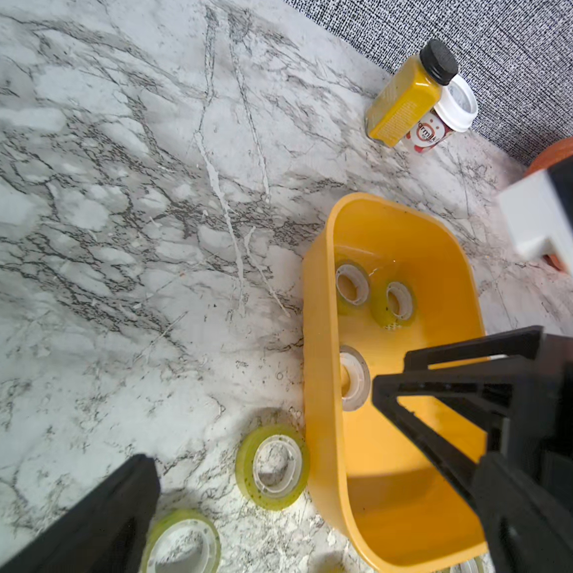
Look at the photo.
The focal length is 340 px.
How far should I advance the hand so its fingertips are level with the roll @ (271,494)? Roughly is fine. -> Roughly 3 in.
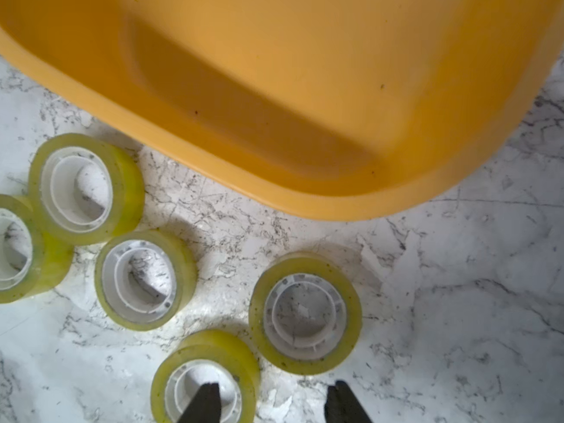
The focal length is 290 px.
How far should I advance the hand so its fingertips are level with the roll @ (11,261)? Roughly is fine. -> Roughly 3 in.
